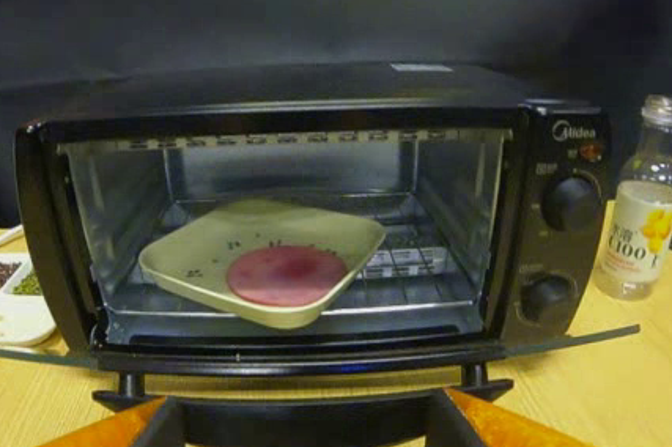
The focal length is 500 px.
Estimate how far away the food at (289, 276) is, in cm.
34.1
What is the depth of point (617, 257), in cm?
37.4
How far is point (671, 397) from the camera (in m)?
0.258
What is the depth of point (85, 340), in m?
0.306
